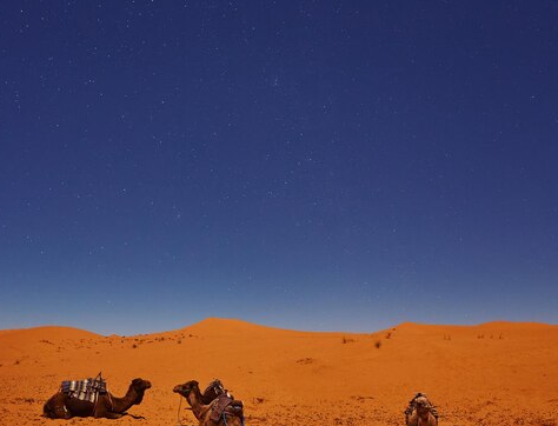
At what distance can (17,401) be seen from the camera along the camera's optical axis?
16.4 m

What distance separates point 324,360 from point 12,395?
16386 mm

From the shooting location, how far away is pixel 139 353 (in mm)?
35407

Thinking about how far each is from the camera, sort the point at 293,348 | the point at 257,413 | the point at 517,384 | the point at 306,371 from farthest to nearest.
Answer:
the point at 293,348
the point at 306,371
the point at 517,384
the point at 257,413

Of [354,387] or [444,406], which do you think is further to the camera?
[354,387]

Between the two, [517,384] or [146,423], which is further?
[517,384]

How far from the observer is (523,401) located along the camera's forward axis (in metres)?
18.7

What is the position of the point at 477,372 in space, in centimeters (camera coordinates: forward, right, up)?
(2367, 994, -804)

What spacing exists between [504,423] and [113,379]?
19.2 metres

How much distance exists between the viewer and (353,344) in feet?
109

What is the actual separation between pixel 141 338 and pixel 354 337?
23395mm

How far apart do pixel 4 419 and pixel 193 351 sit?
22015 mm

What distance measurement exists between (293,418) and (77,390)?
6.96m

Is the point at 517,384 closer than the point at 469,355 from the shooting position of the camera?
Yes

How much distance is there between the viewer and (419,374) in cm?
2406

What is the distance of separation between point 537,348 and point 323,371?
40.2 feet

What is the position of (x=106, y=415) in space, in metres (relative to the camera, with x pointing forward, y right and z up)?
(14.01, -5.15, -6.08)

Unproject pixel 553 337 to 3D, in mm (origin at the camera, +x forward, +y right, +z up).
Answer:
(30210, 17566, -7990)

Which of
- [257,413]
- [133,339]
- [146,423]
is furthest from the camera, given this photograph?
[133,339]

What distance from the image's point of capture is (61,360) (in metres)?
34.2

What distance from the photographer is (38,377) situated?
25748mm

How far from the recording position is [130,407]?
1500 centimetres

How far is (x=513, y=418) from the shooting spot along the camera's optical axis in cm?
1614
